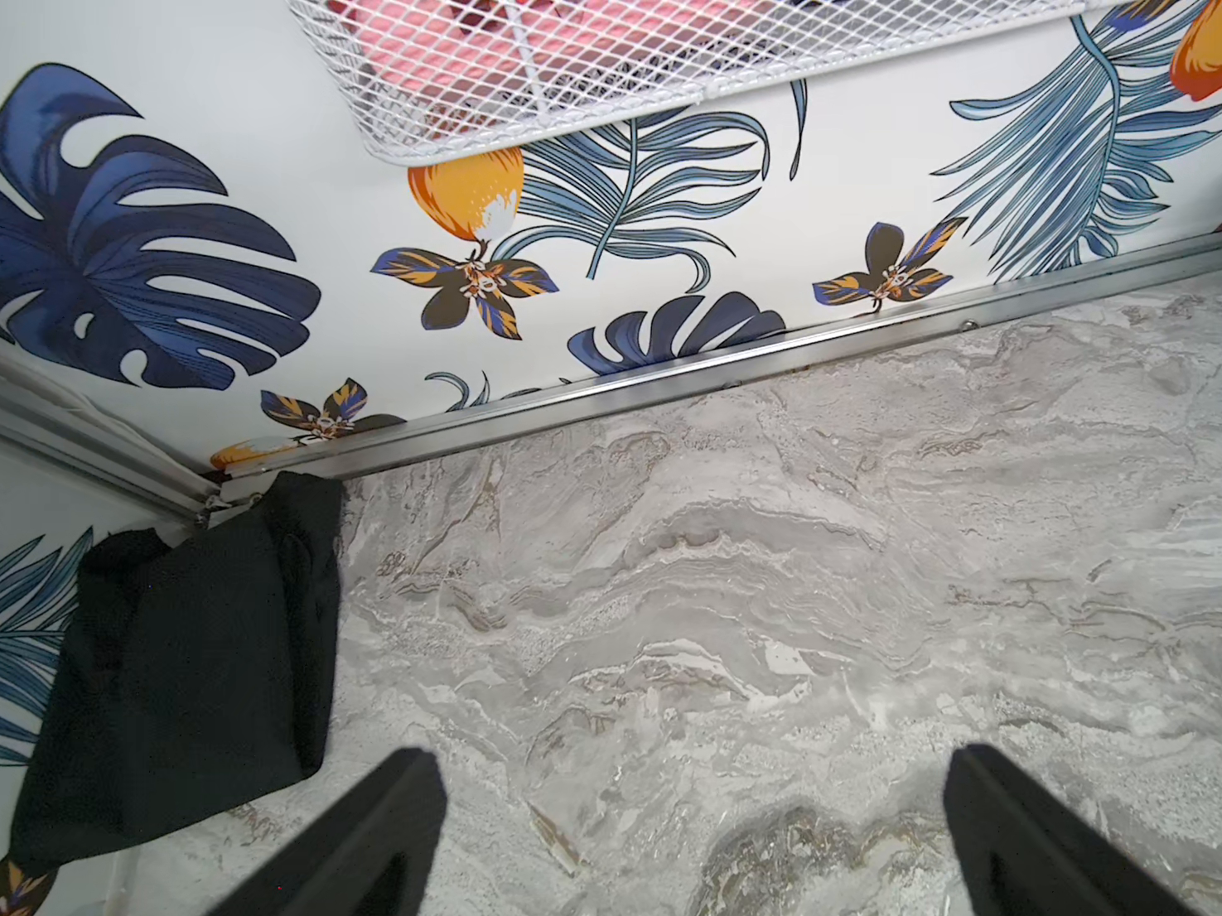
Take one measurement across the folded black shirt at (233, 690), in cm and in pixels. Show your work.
True span ≈ 21.3 cm
Edge pixels: (61, 644), (329, 716)
Span in pixels = √((329 − 61)² + (716 − 644)²) = 278 px
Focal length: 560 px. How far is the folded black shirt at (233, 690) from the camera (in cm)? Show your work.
Distance from the camera = focal length × true span / span in pixels = 560 × 21.3 / 278 = 42.9 cm
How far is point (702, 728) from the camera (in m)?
0.383
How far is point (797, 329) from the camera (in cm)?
53.8
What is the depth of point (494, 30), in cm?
16.3
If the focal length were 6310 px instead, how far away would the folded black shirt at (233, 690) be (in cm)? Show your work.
Distance from the camera = focal length × true span / span in pixels = 6310 × 21.3 / 278 = 483.5 cm
